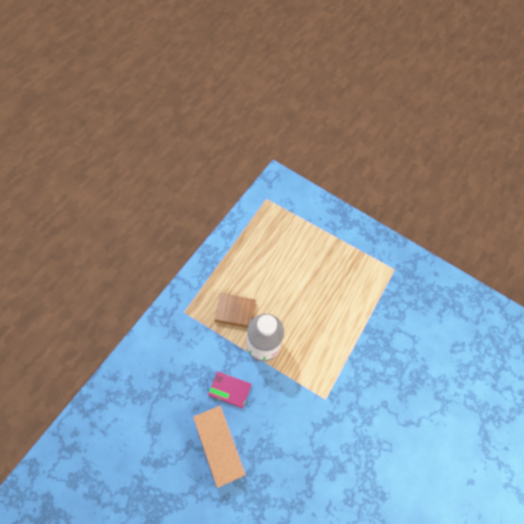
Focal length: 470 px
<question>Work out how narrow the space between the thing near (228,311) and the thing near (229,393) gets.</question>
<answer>88 millimeters.</answer>
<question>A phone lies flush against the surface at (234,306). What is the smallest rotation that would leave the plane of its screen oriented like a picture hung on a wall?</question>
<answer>90 degrees.</answer>
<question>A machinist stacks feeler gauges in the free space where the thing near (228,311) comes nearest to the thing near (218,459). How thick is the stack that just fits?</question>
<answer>145 millimeters.</answer>
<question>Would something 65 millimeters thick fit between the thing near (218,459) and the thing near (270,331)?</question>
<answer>Yep.</answer>
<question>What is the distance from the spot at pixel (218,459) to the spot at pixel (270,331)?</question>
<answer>220 millimeters.</answer>
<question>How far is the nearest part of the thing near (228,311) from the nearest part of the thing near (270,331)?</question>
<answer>8 millimeters.</answer>
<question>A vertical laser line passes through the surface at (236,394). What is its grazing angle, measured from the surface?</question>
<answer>90 degrees.</answer>
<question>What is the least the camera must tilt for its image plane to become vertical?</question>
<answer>66 degrees.</answer>
